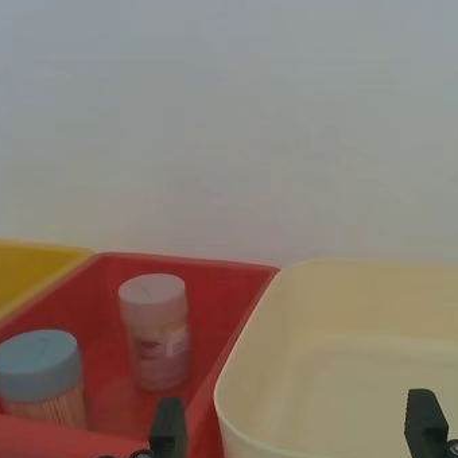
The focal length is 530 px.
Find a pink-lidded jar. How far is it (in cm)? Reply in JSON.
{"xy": [152, 299], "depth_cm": 37.4}
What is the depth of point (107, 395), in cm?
40.3
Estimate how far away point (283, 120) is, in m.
0.47
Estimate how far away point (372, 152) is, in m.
0.46
